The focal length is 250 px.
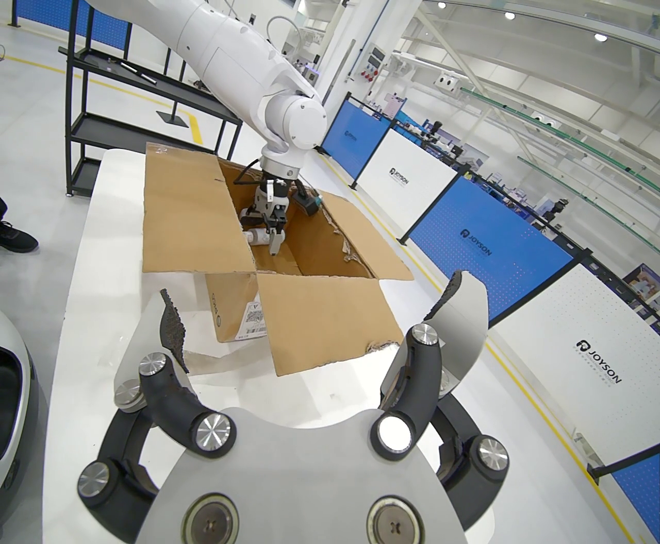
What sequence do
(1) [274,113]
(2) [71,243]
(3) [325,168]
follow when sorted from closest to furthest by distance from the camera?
(1) [274,113] → (2) [71,243] → (3) [325,168]

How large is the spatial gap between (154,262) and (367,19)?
16.329ft

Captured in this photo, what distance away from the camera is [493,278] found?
2534 millimetres

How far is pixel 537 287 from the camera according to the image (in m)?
2.226

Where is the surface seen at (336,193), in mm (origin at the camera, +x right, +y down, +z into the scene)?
(378, -1112, 3625)

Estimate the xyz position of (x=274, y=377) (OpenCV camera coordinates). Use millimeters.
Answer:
(-57, 169, 404)

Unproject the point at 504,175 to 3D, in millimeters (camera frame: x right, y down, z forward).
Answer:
(4023, -1959, 4868)

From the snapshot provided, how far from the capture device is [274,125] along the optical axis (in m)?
0.403

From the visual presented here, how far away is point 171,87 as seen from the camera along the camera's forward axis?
47.04 inches

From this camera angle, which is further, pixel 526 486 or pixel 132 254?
pixel 526 486

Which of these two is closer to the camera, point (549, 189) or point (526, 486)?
point (526, 486)

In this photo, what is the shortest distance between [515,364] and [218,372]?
299.2cm

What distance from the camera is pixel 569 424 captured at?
1949mm

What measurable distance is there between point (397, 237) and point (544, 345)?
2000mm

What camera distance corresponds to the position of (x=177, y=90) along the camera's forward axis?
1.211m

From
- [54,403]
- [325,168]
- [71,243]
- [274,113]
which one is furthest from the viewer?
[325,168]

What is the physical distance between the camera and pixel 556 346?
2077 mm

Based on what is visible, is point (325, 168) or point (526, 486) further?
point (325, 168)

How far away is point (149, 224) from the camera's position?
0.951 feet

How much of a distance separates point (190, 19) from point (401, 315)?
207.5cm

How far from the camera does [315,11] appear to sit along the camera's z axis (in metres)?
4.972

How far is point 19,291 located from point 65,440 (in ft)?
3.805

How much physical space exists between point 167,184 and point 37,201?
155.7 cm
